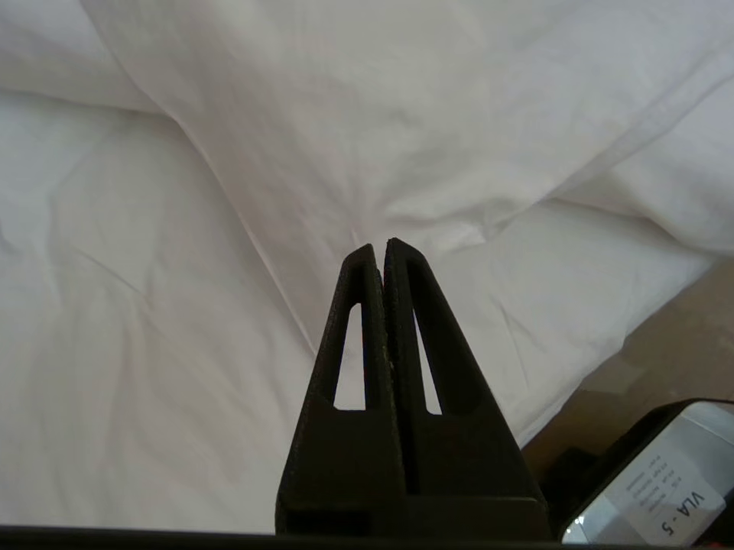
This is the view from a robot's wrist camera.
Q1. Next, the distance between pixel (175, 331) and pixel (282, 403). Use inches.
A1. 2.8 in

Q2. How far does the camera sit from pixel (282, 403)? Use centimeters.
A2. 25.9 cm

